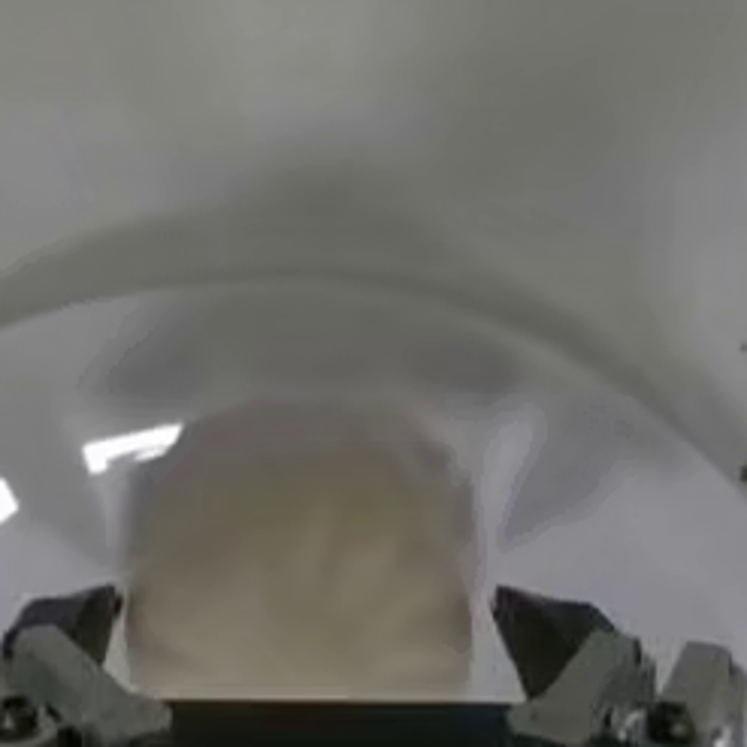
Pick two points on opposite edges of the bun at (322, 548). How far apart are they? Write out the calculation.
Actual size ≈ 8.4 cm
Edge pixels: (131, 548), (476, 548)
Size in the image = 476 - 131 = 345 px
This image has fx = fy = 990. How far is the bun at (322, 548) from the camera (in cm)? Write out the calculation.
Depth = focal length * actual size / size in the image = 990 * 8.4 / 345 = 24.1 cm
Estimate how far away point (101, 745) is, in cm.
14.2
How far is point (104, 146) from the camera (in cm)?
24.7
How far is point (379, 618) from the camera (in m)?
0.254
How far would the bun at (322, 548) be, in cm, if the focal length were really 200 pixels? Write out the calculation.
Depth = focal length * actual size / size in the image = 200 * 8.4 / 345 = 4.9 cm
